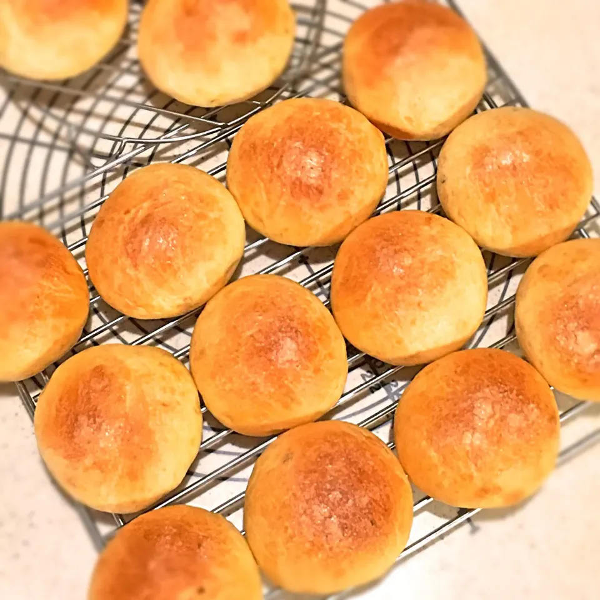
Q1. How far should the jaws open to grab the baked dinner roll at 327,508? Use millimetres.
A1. 70 mm.

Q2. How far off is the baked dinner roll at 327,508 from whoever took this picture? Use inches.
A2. 16.3 in.

